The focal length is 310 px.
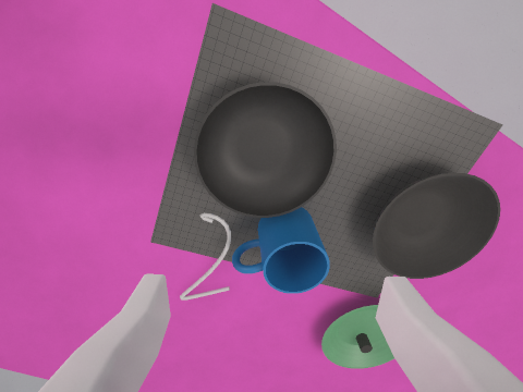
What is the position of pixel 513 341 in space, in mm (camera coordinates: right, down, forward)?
(457, 264, 576)

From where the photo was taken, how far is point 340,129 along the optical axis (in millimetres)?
362

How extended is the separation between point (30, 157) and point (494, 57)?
54.52 inches

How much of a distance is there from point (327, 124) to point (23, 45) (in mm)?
310

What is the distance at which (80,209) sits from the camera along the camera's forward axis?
1.257 ft

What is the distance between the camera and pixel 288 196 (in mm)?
373

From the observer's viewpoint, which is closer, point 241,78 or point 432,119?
point 241,78

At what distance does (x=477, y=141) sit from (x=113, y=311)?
1.816 ft

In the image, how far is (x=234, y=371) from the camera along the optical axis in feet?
1.827

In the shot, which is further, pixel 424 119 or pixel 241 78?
pixel 424 119

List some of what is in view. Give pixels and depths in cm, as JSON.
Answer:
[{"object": "plate", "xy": [346, 342], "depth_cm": 53.6}, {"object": "mug", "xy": [290, 260], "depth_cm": 41.3}, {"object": "bowl", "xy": [265, 149], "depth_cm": 36.2}]

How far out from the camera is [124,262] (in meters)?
0.426

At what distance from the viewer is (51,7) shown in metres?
0.284

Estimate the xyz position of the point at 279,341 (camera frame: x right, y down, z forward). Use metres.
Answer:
(0.030, 0.247, 0.528)

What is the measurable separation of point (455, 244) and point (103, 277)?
49.2cm

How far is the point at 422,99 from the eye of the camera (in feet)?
1.160

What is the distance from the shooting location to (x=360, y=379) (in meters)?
0.597

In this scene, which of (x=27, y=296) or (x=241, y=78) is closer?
(x=241, y=78)
